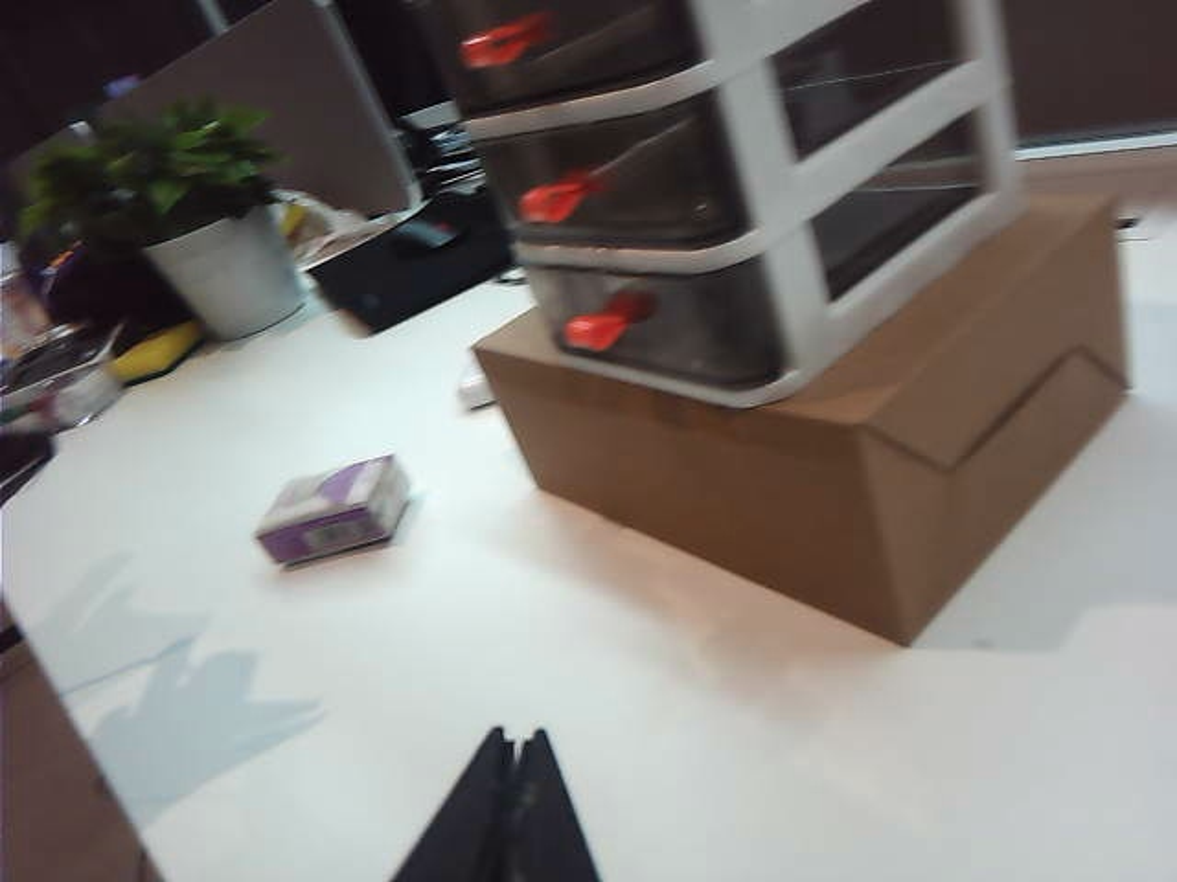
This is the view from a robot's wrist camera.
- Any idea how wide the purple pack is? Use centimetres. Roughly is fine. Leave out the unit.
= 5
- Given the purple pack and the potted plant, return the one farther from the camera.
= potted plant
